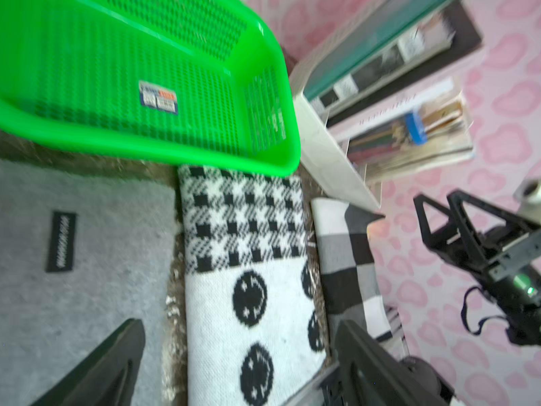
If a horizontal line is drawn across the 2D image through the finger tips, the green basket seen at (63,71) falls above it.
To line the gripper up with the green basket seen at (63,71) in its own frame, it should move 8 inches left and 4 inches up.
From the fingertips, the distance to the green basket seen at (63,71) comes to 13 inches.
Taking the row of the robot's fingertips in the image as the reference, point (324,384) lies below it.
